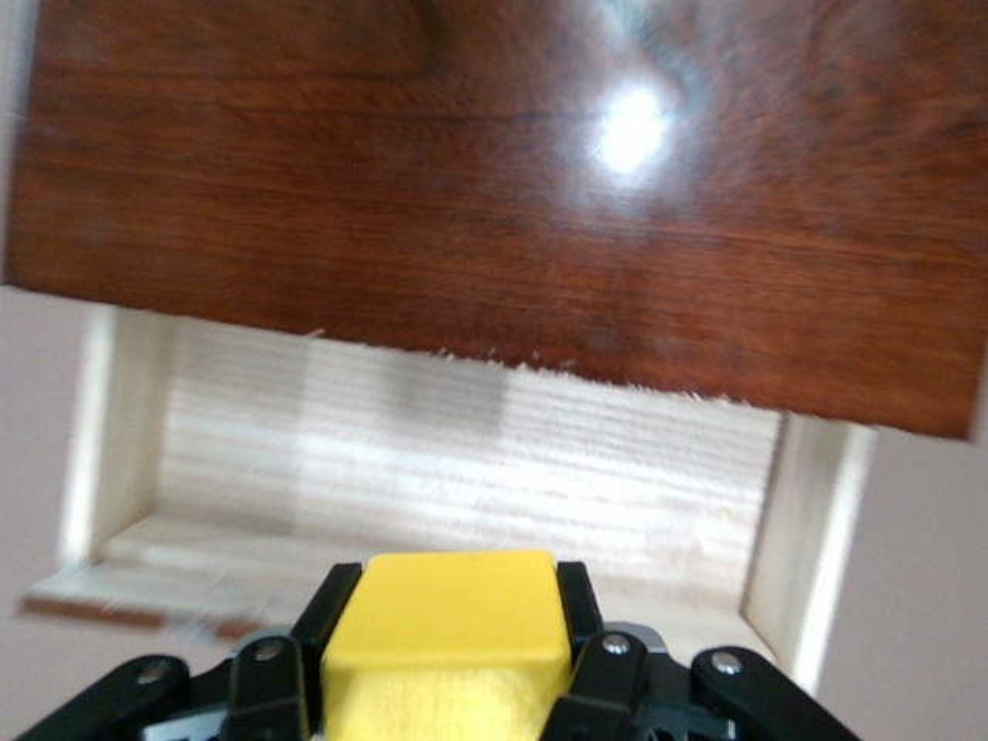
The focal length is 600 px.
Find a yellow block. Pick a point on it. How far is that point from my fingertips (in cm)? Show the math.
Where the fingertips would meet: pixel (458, 590), depth: about 16.4 cm
Yellow block: pixel (448, 649), depth: about 11.3 cm
Ahead = object depth - fingertip depth = 11.3 - 16.4 = -5.1 cm
Right of the fingertips: about 0.1 cm
Down from the fingertips: about -0.7 cm
Total distance = sqrt(ahead^2 + right^2 + down^2) = sqrt((-5.1)^2 + 0.1^2 + (-0.7)^2) = 5.1 cm
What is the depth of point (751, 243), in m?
0.202
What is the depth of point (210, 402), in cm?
29.5
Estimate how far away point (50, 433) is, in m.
0.303
